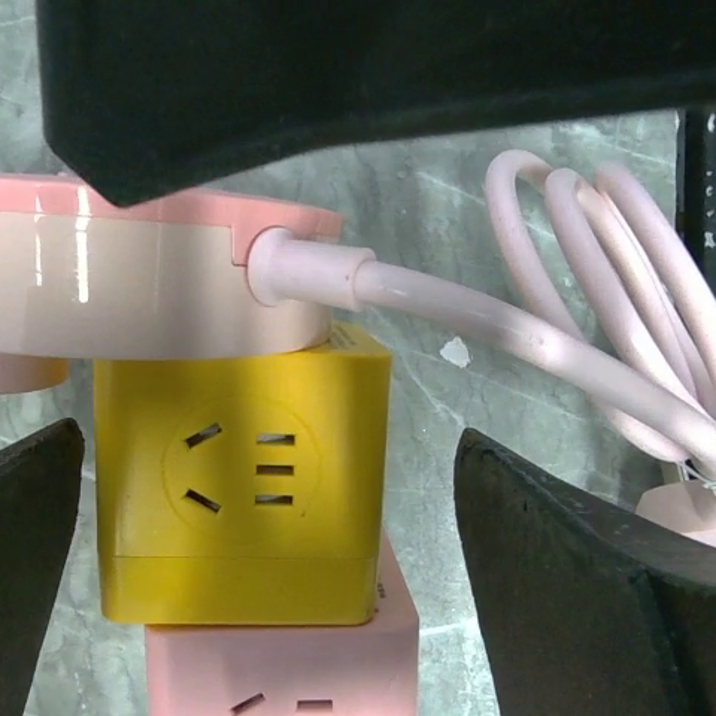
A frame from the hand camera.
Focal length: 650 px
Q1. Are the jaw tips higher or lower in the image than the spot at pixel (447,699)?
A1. Higher.

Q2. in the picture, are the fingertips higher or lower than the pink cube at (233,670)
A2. Higher.

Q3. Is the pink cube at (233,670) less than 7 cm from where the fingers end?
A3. Yes.

